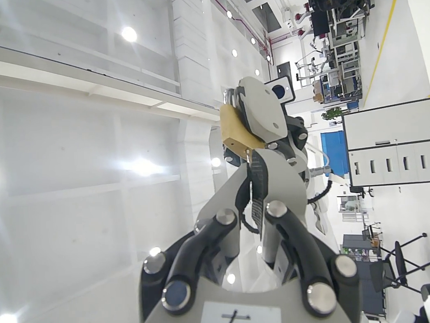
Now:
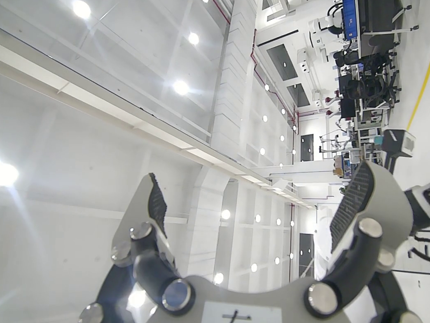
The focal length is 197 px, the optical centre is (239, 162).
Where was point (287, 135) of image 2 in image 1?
[262, 68]
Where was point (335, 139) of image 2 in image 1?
[312, 62]
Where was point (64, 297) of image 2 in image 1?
[82, 274]
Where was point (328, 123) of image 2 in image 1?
[303, 46]
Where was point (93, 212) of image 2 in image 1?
[80, 193]
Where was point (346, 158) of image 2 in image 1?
[325, 81]
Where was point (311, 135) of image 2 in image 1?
[287, 63]
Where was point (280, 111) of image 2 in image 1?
[249, 41]
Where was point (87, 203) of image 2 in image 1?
[70, 186]
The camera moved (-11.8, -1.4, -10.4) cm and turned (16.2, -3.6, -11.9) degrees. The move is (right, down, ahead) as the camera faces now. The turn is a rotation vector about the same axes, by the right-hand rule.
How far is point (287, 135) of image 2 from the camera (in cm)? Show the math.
In image 1: (262, 68)
Lens distortion: small
With the camera's turn undone = (262, 68) rotated by (-16.2, 3.6, 11.9) degrees = (284, 136)
Shift in x = 284 - 287 = -3 px, too small to triangulate
Depth ≈ 829.9 cm
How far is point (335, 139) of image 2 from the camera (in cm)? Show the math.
In image 1: (312, 62)
Lens distortion: small
With the camera's turn undone = (312, 62) rotated by (-16.2, 3.6, 11.9) degrees = (332, 139)
Shift in x = 332 - 335 = -3 px, too small to triangulate
Depth ≈ 696.4 cm
